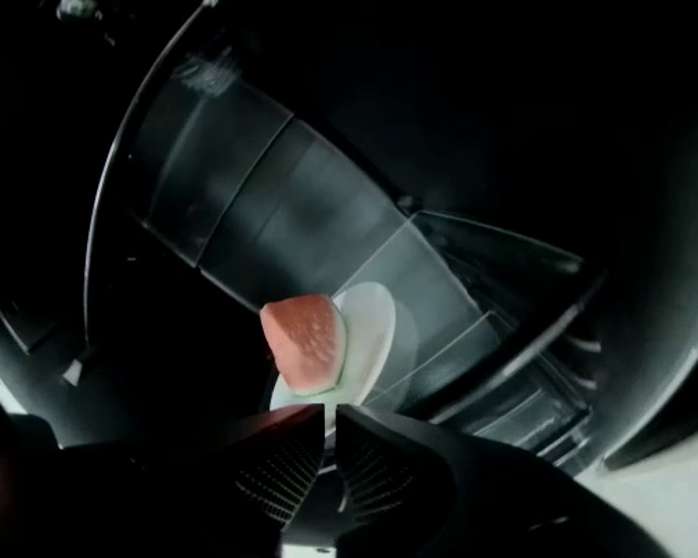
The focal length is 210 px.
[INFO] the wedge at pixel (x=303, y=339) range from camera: 14.3 centimetres.
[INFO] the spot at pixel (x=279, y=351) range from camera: 13.8 centimetres.
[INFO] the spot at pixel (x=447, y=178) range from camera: 14.4 centimetres.
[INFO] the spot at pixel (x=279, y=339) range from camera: 14.0 centimetres.
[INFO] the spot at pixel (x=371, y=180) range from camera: 26.9 centimetres.
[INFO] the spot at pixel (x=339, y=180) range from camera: 26.6 centimetres.
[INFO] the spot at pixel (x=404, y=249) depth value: 29.8 centimetres.
